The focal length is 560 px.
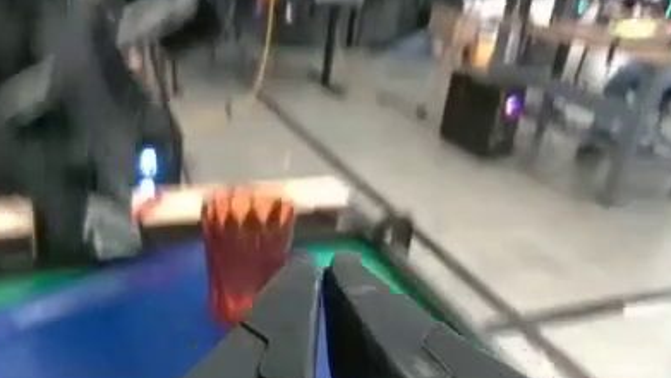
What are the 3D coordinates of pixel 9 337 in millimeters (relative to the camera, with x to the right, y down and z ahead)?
(-310, 142, 500)

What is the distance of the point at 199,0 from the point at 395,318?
0.740ft

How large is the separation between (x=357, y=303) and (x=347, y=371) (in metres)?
0.01

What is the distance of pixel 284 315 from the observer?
7.7cm

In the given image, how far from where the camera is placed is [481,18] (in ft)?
13.97

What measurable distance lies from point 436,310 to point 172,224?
34.0 centimetres

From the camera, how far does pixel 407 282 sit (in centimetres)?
66.2

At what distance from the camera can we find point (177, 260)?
2.213 ft

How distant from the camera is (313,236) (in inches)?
29.78

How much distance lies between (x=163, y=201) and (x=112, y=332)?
226 mm

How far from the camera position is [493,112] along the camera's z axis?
4006 mm

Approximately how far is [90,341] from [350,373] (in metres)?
0.51

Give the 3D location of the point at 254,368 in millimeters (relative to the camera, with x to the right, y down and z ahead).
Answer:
(-9, 20, 63)

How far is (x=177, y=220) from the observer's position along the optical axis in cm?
70.4

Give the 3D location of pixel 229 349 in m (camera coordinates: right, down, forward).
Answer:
(-0.013, 0.019, 0.066)

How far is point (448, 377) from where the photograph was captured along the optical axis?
0.06 m

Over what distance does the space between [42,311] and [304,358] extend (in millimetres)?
560

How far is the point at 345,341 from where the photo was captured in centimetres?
8.4
